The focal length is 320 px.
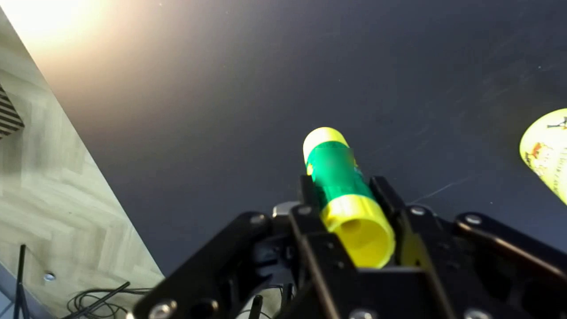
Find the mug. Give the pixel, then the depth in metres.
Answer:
(549, 152), 0.345 metres

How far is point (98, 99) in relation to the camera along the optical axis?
0.44 meters

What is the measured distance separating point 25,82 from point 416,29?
5.003 ft

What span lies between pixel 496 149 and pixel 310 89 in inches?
9.56

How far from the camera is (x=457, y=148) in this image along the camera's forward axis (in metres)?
0.41

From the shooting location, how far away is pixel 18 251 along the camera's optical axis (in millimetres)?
1829

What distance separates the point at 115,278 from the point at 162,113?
1.75 metres

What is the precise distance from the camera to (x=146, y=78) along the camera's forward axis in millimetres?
417

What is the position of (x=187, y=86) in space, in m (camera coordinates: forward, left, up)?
(0.415, 0.125, 0.096)

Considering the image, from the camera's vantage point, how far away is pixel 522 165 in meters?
0.41

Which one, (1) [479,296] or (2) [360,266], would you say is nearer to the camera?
(1) [479,296]

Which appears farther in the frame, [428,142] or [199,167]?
[199,167]

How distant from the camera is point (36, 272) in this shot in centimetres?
189.7

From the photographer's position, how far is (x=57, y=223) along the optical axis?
167.7cm

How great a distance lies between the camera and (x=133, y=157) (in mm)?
479

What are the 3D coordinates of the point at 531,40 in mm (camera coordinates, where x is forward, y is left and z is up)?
(341, -257, 126)

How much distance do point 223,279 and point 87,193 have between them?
5.685 ft

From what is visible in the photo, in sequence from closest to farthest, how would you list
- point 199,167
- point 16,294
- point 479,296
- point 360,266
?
point 479,296 < point 360,266 < point 199,167 < point 16,294
